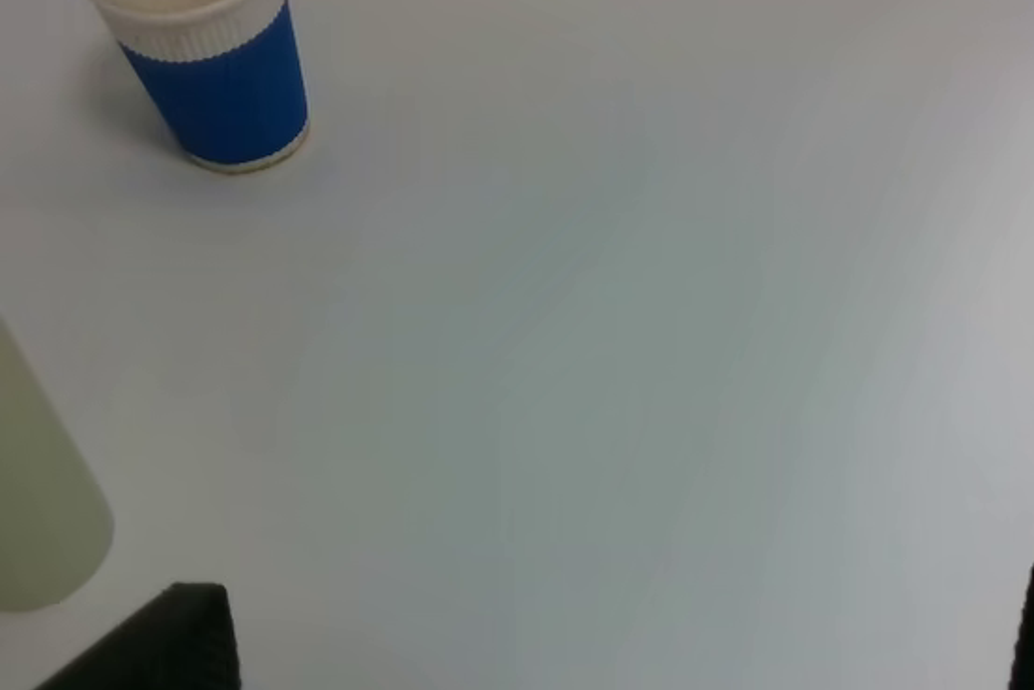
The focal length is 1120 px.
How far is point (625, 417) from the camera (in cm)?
41.0
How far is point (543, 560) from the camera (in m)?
0.377
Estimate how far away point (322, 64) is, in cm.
53.1
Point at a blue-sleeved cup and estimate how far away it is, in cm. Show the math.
Position in the image: (197, 15)
Edges: (131, 64), (291, 34)
Apparent size = sqrt((291 - 131)**2 + (64 - 34)**2) = 163 px
True size ~ 6.2 cm
Distance from the camera = focal length * true size / apparent size = 1120 * 6.2 / 163 = 42.6 cm
